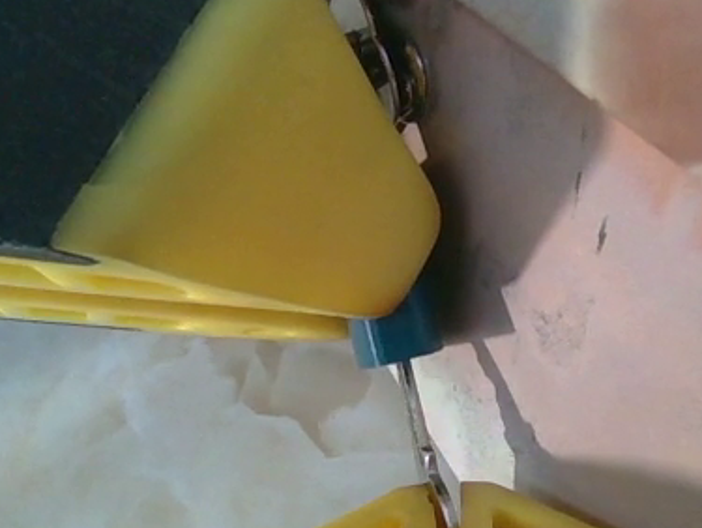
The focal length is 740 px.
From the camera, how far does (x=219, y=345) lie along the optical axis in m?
0.227

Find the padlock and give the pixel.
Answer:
(392,336)

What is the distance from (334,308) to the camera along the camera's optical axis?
3.12 inches

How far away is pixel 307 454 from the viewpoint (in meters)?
0.195

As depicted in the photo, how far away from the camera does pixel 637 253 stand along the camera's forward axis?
6.4 cm

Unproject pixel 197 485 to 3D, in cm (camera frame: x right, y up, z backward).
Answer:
(-3.9, -5.8, -19.9)

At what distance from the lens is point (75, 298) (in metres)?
0.091

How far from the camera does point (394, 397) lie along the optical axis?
0.649ft

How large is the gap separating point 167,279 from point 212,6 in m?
0.024

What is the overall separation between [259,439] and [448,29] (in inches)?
5.61

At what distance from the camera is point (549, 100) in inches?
2.82

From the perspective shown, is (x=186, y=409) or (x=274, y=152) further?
(x=186, y=409)

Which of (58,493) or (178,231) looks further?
(58,493)

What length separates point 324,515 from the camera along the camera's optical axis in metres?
0.182

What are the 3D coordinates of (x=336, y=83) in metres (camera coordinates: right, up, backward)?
(-0.001, 0.017, -0.071)

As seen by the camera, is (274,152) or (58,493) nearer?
(274,152)

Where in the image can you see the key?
[420, 439]

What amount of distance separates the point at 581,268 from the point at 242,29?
3.9cm
